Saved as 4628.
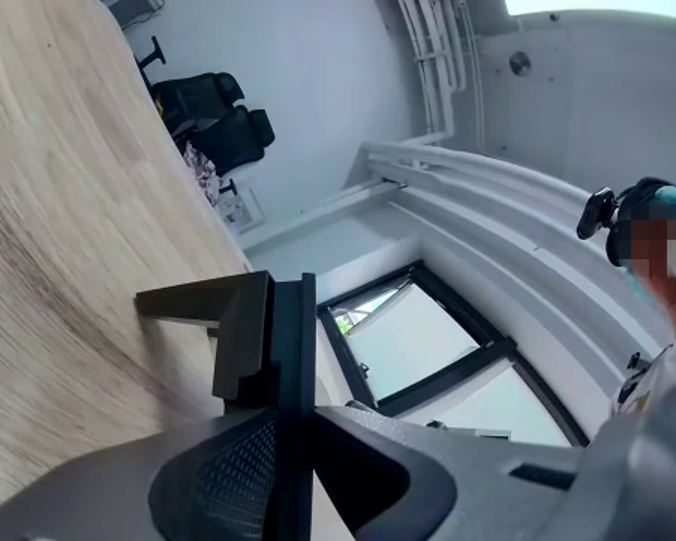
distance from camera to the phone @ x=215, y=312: 0.3 ft
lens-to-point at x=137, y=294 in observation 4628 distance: 0.4 ft
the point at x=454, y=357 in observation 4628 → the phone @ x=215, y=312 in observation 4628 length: 5.2 ft
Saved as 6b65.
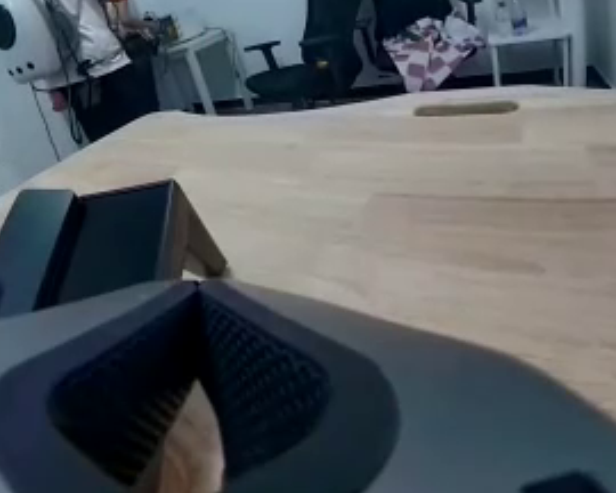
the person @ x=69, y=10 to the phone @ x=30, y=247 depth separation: 2.5 ft
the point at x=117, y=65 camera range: 3.7 ft
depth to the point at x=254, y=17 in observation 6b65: 7.1 ft
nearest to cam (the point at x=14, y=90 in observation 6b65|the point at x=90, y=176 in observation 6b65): The point at x=90, y=176 in observation 6b65
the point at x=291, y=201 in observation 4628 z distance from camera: 7.7 ft
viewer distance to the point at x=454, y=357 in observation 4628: 4.4 ft
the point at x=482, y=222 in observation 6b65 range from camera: 0.8 ft
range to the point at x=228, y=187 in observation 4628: 5.8 ft
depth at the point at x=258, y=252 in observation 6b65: 0.9 ft
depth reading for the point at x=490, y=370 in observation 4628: 3.6 ft
